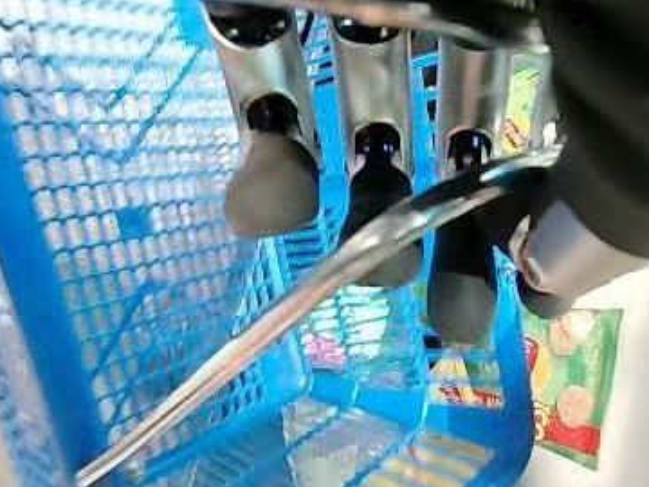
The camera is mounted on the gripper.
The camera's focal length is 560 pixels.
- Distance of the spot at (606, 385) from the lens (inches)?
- Roughly 20.4 inches from the viewpoint.
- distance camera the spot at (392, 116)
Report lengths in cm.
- 13.3 centimeters from the camera.
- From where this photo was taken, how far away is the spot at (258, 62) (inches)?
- Somewhere near 4.6 inches.
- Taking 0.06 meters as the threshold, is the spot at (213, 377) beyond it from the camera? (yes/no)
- Yes.
